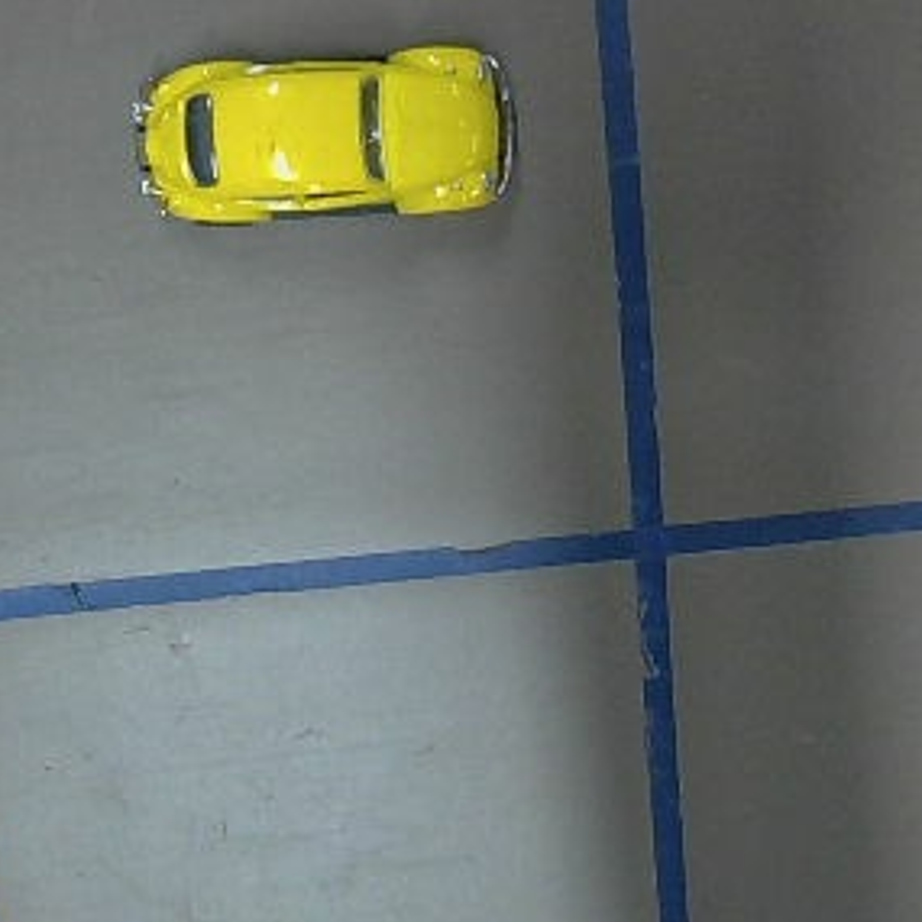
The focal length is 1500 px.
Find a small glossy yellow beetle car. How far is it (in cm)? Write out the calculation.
Pixel: (409, 131)
Edge pixels: (141, 144), (513, 125)
Apparent size = √((513 - 141)² + (144 - 125)²) = 372 px
Real size ≈ 11.2 cm
Distance from the camera = focal length · real size / apparent size = 1500 · 11.2 / 372 = 45.2 cm
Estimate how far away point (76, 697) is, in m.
0.508
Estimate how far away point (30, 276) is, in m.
0.477
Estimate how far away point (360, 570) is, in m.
0.498
